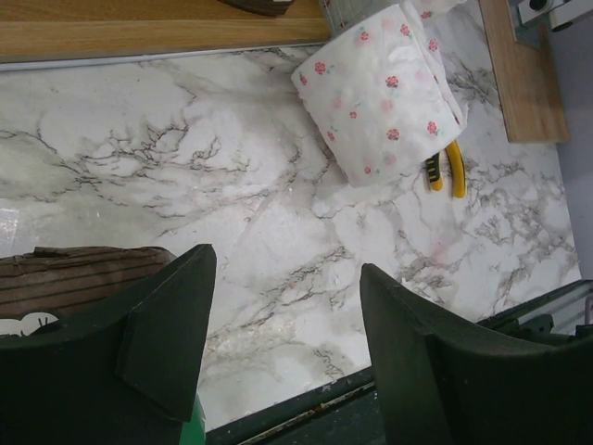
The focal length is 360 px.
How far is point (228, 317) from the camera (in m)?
0.276
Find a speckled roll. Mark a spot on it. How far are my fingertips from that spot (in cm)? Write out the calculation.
Where the fingertips would meet: at (283, 272), depth ~ 14.9 cm
Speckled roll: at (380, 94), depth ~ 27.4 cm
Forward = object depth - fingertip depth = 27.4 - 14.9 = 12.5 cm
Right of the fingertips ~ 6.8 cm
Down from the fingertips ~ -11.9 cm
Distance = sqrt(forward**2 + right**2 + down**2) = sqrt(12.5**2 + 6.8**2 + (-11.9)**2) = 18.5 cm
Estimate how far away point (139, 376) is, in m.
0.081
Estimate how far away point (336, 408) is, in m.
0.324
